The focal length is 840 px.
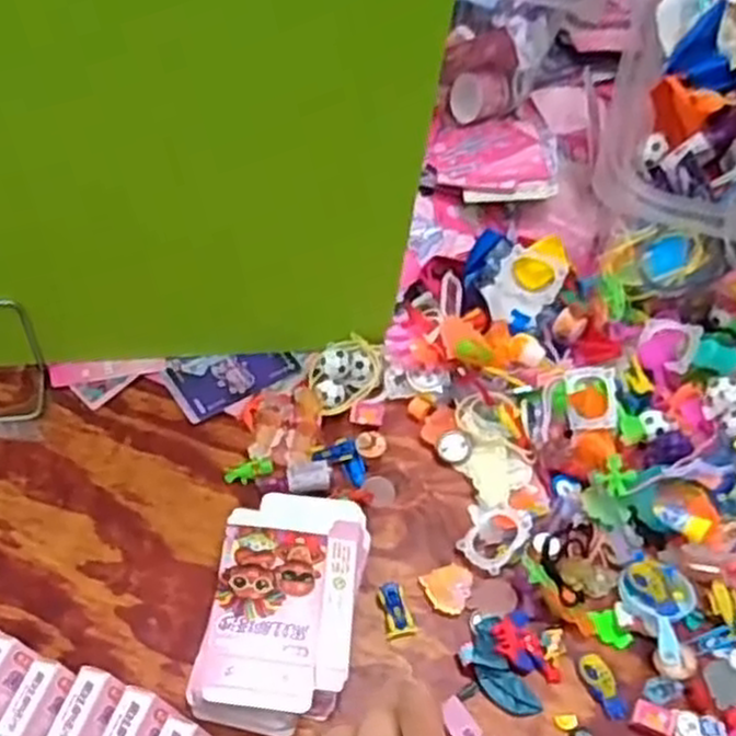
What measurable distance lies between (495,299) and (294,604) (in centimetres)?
28.0

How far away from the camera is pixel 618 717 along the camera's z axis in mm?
500

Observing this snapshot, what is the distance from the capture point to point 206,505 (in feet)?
1.851

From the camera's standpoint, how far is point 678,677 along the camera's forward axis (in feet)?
1.697

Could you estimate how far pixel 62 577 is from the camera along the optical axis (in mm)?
517

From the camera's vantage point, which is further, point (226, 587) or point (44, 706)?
point (226, 587)

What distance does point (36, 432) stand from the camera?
586 millimetres

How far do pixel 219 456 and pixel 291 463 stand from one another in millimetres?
54

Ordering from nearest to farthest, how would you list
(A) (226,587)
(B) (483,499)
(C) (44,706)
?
(C) (44,706)
(A) (226,587)
(B) (483,499)

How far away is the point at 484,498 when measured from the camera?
1.895 ft

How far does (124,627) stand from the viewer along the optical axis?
0.502 meters

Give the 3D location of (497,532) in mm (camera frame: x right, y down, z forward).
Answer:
(83, 115, 567)

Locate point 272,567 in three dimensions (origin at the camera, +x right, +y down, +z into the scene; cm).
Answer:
(-6.1, 12.7, 50.9)

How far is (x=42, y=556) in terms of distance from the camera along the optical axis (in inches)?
20.72

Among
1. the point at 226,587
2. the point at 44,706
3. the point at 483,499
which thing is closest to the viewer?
the point at 44,706

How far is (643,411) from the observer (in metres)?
0.625

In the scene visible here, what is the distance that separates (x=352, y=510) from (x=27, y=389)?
10.33 inches

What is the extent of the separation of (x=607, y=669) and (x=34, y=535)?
1.240 feet

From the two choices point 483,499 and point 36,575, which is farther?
point 483,499

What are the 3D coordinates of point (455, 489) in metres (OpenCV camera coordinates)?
(0.057, 0.090, 0.593)

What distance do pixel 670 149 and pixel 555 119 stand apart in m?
0.174

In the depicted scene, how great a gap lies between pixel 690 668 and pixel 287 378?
1.079ft
